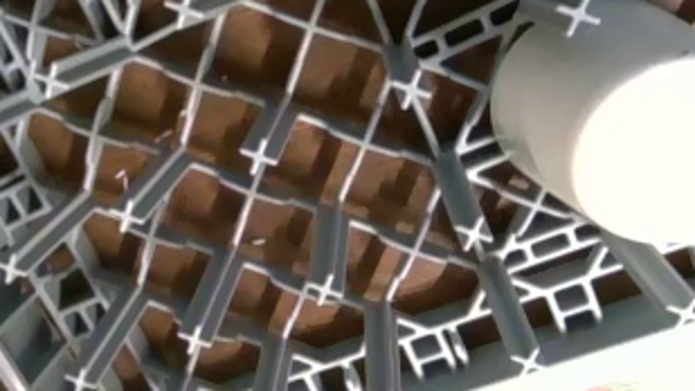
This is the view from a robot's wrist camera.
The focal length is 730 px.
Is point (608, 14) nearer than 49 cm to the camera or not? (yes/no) Yes.
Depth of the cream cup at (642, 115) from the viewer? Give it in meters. About 0.223 m.
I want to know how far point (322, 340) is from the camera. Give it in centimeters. About 36.7 cm.
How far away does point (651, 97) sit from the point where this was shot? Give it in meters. About 0.221 m.
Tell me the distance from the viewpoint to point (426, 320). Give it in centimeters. About 35.1 cm.
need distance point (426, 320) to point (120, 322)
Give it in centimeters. About 14.2 cm.
